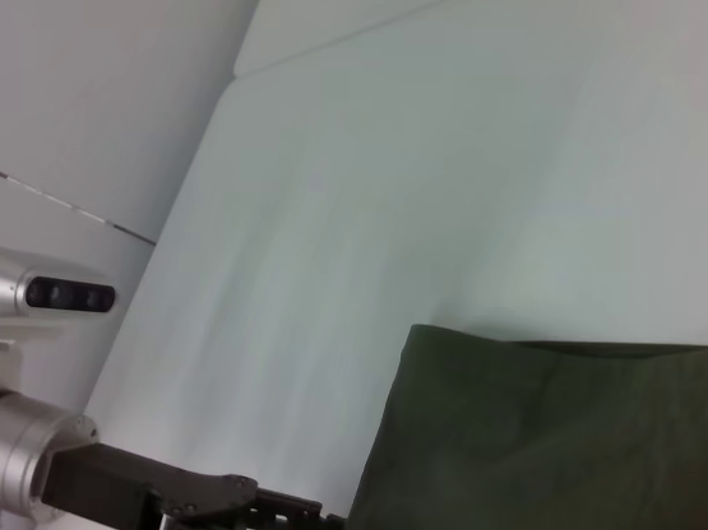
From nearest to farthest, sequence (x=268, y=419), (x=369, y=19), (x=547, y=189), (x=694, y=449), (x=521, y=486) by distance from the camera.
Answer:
(x=694, y=449), (x=521, y=486), (x=547, y=189), (x=268, y=419), (x=369, y=19)

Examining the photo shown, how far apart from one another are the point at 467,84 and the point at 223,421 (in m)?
0.302

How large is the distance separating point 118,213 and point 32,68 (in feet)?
0.583

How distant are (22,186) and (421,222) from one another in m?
0.545

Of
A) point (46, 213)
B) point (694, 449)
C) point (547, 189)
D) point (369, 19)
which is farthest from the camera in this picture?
point (46, 213)

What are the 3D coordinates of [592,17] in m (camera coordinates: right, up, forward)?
(0.132, 0.138, 0.428)

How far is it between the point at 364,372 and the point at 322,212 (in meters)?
0.169

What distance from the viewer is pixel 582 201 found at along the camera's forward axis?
37.8 centimetres

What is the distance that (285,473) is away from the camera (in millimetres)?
491

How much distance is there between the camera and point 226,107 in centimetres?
86.2

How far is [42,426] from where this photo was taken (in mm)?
411

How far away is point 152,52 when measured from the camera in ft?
2.947

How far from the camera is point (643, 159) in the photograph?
359 millimetres

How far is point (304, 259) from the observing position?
58.4cm

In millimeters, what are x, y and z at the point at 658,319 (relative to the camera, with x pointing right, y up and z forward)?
(126, -22, 319)

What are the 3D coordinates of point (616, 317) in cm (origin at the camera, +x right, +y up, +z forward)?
(11.4, -2.3, 33.5)

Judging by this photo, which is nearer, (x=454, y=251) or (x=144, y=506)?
(x=144, y=506)

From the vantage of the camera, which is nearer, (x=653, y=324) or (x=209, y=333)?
(x=653, y=324)

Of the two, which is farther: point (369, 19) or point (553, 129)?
point (369, 19)

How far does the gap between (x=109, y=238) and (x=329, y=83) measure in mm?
365

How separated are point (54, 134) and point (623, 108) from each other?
0.663 m

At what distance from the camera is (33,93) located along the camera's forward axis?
0.840 metres

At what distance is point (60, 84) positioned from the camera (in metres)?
0.852
